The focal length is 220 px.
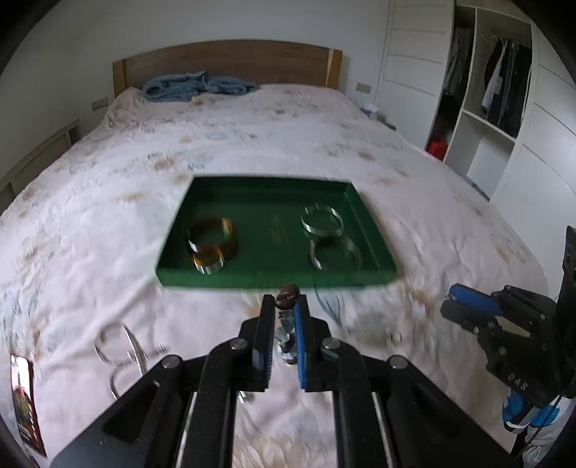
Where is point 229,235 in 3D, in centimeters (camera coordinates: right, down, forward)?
(-7.7, -1.0, 30.1)

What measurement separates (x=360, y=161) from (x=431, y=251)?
0.34 m

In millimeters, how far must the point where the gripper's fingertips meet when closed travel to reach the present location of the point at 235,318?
119

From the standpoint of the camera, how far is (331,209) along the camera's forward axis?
37.5 centimetres

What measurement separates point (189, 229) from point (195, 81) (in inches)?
51.27

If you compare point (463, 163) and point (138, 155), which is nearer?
point (138, 155)

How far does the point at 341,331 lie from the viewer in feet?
0.74

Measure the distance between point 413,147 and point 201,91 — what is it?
1.26 metres

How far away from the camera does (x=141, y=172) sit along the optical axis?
17.27 inches

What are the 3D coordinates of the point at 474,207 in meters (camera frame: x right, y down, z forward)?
(0.582, -0.108, 0.490)

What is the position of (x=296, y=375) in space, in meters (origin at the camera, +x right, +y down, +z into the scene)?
(0.011, 0.130, 0.188)

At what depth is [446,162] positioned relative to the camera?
1303mm

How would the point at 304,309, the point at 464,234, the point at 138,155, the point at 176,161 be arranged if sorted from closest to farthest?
the point at 304,309 < the point at 464,234 < the point at 176,161 < the point at 138,155

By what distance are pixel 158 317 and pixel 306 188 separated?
32.9cm

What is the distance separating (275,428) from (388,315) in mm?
184

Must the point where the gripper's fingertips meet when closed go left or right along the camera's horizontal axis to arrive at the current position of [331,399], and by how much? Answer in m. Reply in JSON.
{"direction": "right", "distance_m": 0.044}

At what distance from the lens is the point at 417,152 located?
77.9 centimetres

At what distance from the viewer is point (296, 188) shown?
1.342ft

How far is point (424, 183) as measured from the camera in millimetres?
531

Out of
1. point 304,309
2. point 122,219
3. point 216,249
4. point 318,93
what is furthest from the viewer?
point 318,93

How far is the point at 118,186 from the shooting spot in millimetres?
394

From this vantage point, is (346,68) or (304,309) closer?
(304,309)

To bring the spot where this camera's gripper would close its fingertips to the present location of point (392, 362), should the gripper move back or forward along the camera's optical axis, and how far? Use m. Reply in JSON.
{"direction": "back", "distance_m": 0.063}

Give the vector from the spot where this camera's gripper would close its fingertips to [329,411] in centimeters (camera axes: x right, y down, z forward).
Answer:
(4.2, 12.4, 3.1)

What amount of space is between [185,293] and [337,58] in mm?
2016

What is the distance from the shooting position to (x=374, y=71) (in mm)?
1517
